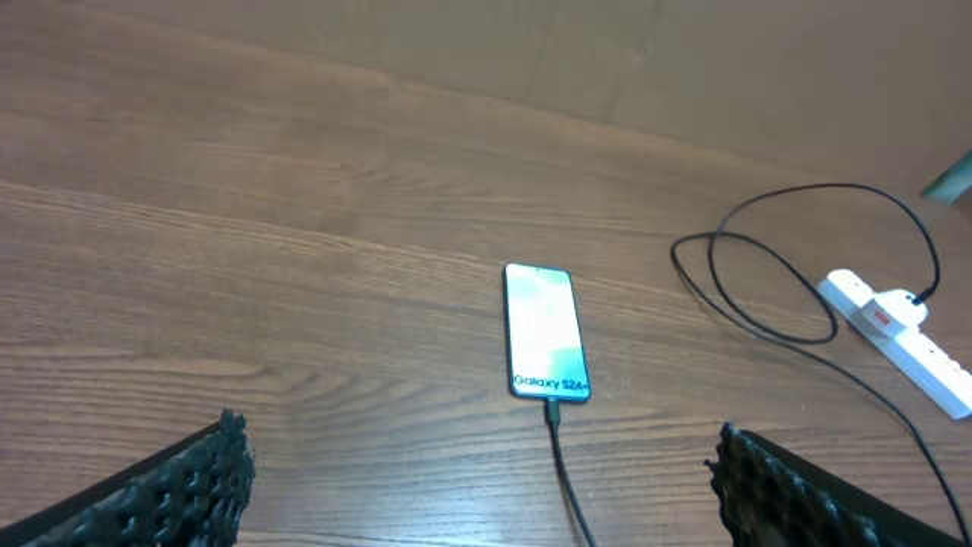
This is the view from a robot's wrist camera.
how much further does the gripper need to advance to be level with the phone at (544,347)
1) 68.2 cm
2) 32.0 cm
2
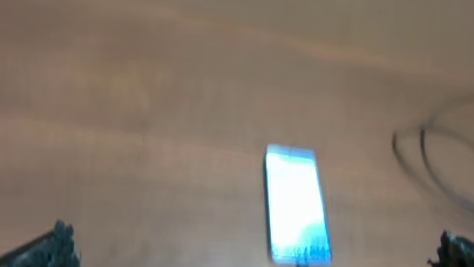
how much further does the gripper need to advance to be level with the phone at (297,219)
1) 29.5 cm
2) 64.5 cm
1
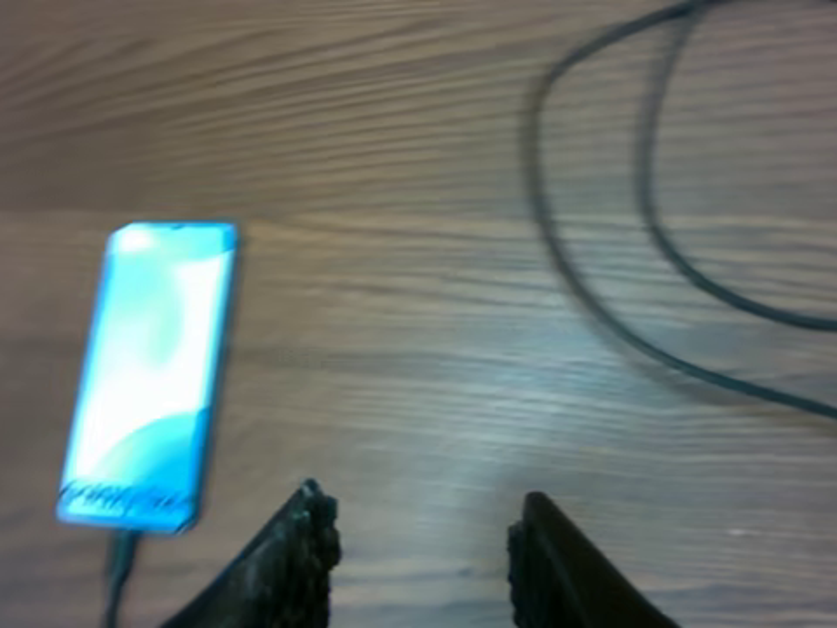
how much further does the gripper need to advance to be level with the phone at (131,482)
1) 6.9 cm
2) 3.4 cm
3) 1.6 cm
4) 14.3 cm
4
